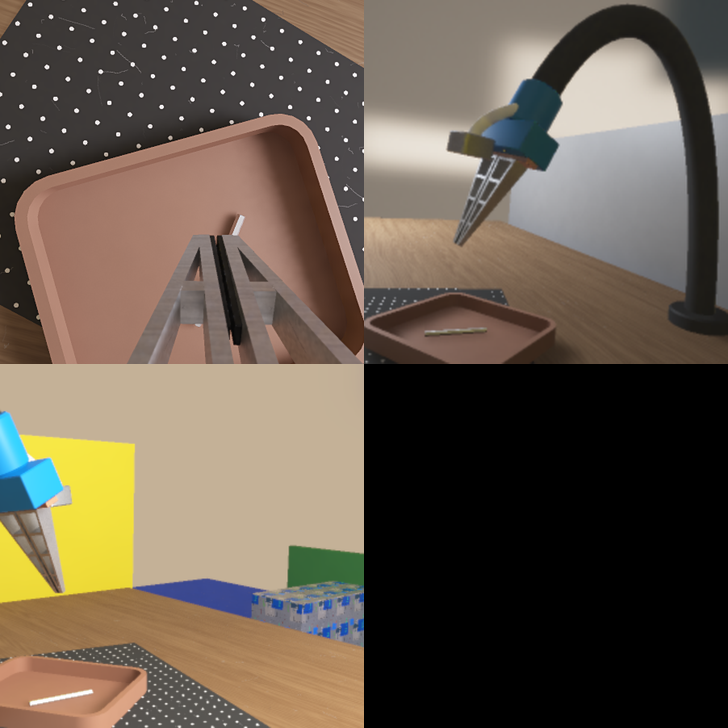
I need the actual distance from pixel [303, 232] to the tray at [145, 226], not the on-screen one.
Answer:
105 mm
Quick one: depth of the tray at [145, 226]?
Answer:
209 mm
Pixel [362, 19] and pixel [35, 139]: which one is nearer to the camera?
Answer:
pixel [35, 139]
what is distance of pixel [303, 232] to the camera
Answer:
221 mm
How far back from the lens is pixel [108, 155]?
Answer:
214 mm
Report the depth value at pixel [295, 256].
Answer:
219 mm
